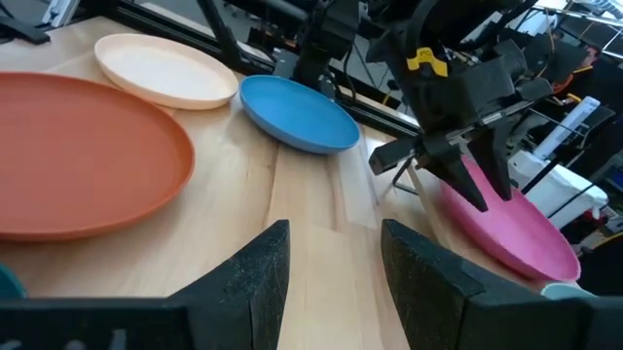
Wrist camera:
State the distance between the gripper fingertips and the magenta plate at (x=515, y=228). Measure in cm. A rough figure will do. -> Approximately 43 cm.
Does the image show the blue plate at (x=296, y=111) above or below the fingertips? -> The blue plate at (x=296, y=111) appears above the fingertips in the image.
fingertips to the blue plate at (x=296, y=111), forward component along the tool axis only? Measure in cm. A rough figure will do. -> About 43 cm along the axis.
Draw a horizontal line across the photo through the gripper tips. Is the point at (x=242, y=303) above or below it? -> In the photo, the point at (x=242, y=303) is below the gripper tips.
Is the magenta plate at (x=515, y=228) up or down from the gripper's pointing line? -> In the gripper's own frame, pointing straight at the magenta plate at (x=515, y=228) requires the gripper to move down.
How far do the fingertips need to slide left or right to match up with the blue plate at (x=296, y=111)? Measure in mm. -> For the blue plate at (x=296, y=111): 35 mm to the left.
